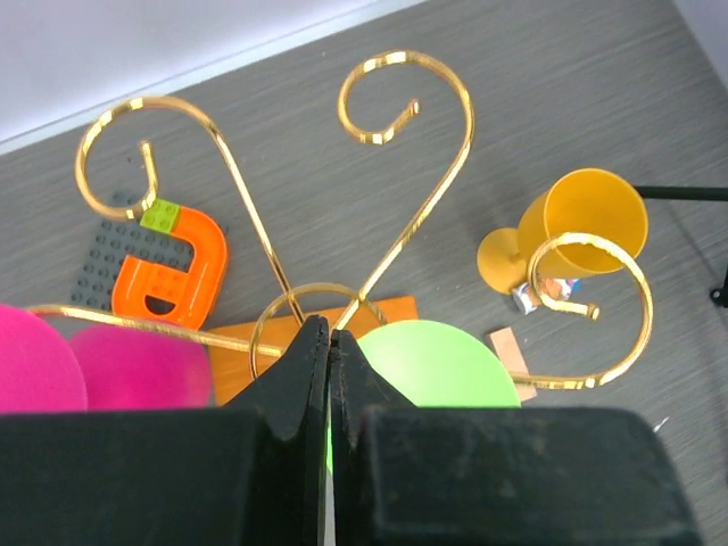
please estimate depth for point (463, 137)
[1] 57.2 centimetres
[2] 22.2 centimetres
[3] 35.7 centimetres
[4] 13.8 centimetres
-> [1]
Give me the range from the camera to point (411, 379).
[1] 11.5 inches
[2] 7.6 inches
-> [2]
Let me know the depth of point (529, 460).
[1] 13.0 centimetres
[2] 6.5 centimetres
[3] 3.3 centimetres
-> [3]
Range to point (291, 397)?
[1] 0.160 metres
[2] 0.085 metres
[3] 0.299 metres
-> [2]
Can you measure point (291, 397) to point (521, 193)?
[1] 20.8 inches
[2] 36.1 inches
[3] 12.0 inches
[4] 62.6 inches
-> [1]
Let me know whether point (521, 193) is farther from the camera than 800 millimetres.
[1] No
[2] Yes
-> [1]
